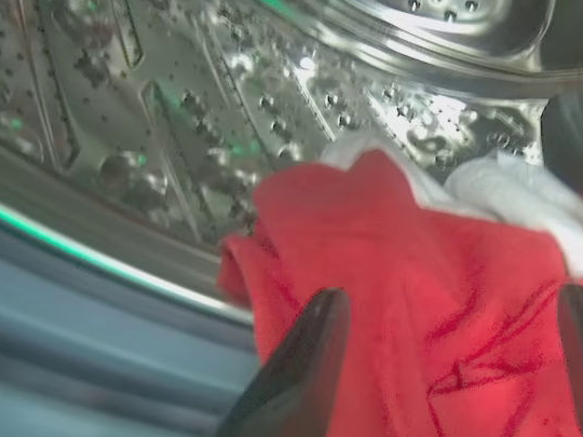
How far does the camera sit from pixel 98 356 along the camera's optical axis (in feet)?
0.445

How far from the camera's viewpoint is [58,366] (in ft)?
0.433

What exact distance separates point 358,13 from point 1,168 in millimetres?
292

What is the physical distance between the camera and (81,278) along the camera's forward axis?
14.7 centimetres

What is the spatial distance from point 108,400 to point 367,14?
0.330 meters

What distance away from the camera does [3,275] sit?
0.461 feet

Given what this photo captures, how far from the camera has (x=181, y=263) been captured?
16.0 cm

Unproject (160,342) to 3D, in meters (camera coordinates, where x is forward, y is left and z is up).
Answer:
(0.142, 0.031, -0.031)

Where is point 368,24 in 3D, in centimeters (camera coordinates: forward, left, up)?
(38.6, -5.5, 14.0)

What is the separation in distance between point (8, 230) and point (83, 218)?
17 millimetres

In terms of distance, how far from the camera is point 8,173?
15.7cm

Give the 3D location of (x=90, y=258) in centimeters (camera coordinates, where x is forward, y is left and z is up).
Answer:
(15.0, 4.9, -1.1)

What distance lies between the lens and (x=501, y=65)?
14.57 inches

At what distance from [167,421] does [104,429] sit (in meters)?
0.013

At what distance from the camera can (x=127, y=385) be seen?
0.437 feet

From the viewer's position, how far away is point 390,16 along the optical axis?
381 mm
